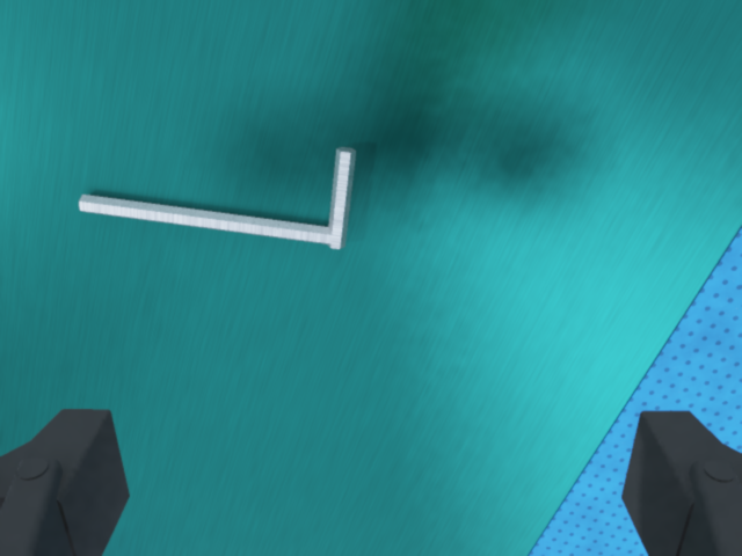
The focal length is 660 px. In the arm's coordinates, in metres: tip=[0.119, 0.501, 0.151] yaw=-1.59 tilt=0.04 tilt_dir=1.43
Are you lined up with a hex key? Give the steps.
Hex key: at (244, 222)
Where the gripper would land: (387, 264)
Offset right in the picture ≈ -0.045 m
Offset up in the picture ≈ 0.015 m
Picture right, in the arm's axes = (cos(yaw), sin(yaw)) = (cos(-1.59), sin(-1.59)) = (-0.019, -1.000)
Picture up, in the arm's axes = (-sin(yaw), cos(yaw)) = (1.000, -0.019)
Move = offset right * picture right + offset up * picture up = -0.045 * (-0.019, -1.000) + 0.015 * (1.000, -0.019) = (0.016, 0.045) m
Goal = tip + move = (0.119, 0.501) + (0.016, 0.045) = (0.135, 0.546) m
Distance to move = sqrt(0.016^2 + 0.045^2) = 0.048 m
Lined up (within 0.02 m)? 0.048 >= 0.02, so no
